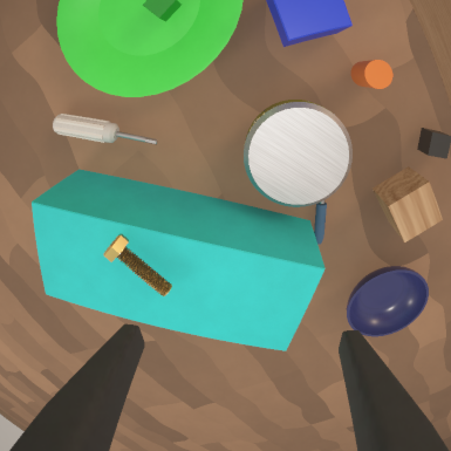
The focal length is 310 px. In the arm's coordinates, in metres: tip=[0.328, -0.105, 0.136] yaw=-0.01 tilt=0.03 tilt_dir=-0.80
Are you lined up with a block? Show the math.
Block: at (307, 6)
Where the gripper would land: (250, 181)
Offset right in the picture ≈ 0.040 m
Offset up in the picture ≈ 0.142 m
Picture right, in the arm's axes = (cos(yaw), sin(yaw)) = (cos(-0.01), sin(-0.01)) = (1.000, -0.010)
Picture up, in the arm's axes = (-sin(yaw), cos(yaw)) = (0.010, 1.000)
Move = offset right · picture right + offset up · picture up = 0.040 · (1.000, -0.010) + 0.142 · (0.010, 1.000) = (0.041, 0.142) m
Target = tip + move = (0.328, -0.105) + (0.041, 0.142) = (0.369, 0.037) m
Length of the move = √(0.041² + 0.142²) = 0.148 m
Lined up (within 0.02 m)? 0.148 ≥ 0.02, so no
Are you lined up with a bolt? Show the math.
Bolt: at (136, 265)
Where the gripper would land: (250, 181)
Offset right in the picture ≈ -0.078 m
Offset up in the picture ≈ -0.026 m
Picture right, in the arm's axes = (cos(yaw), sin(yaw)) = (cos(-0.01), sin(-0.01)) = (1.000, -0.010)
Picture up, in the arm's axes = (-sin(yaw), cos(yaw)) = (0.010, 1.000)
Move = offset right · picture right + offset up · picture up = -0.078 · (1.000, -0.010) + (-0.026) · (0.010, 1.000) = (-0.078, -0.025) m
Target = tip + move = (0.328, -0.105) + (-0.078, -0.025) = (0.250, -0.130) m
Length of the move = √((-0.078)² + (-0.025)²) = 0.082 m
Lined up (within 0.02 m)? 0.082 ≥ 0.02, so no
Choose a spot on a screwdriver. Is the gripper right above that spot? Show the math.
Screwdriver: at (93, 129)
Where the gripper would land: (250, 181)
Offset right in the picture ≈ -0.135 m
Offset up in the picture ≈ 0.060 m
Picture right, in the arm's axes = (cos(yaw), sin(yaw)) = (cos(-0.01), sin(-0.01)) = (1.000, -0.010)
Picture up, in the arm's axes = (-sin(yaw), cos(yaw)) = (0.010, 1.000)
Move = offset right · picture right + offset up · picture up = -0.135 · (1.000, -0.010) + 0.060 · (0.010, 1.000) = (-0.134, 0.061) m
Target = tip + move = (0.328, -0.105) + (-0.134, 0.061) = (0.194, -0.044) m
Length of the move = √((-0.134)² + 0.061²) = 0.147 m
Lined up (within 0.02 m)? 0.147 ≥ 0.02, so no
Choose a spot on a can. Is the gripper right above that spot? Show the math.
Can: at (298, 154)
Where the gripper would land: (250, 181)
Offset right in the picture ≈ 0.037 m
Offset up in the picture ≈ 0.034 m
Picture right, in the arm's axes = (cos(yaw), sin(yaw)) = (cos(-0.01), sin(-0.01)) = (1.000, -0.010)
Picture up, in the arm's axes = (-sin(yaw), cos(yaw)) = (0.010, 1.000)
Move = offset right · picture right + offset up · picture up = 0.037 · (1.000, -0.010) + 0.034 · (0.010, 1.000) = (0.037, 0.034) m
Target = tip + move = (0.328, -0.105) + (0.037, 0.034) = (0.365, -0.071) m
Length of the move = √(0.037² + 0.034²) = 0.050 m
Lined up (within 0.02 m)? 0.050 ≥ 0.02, so no
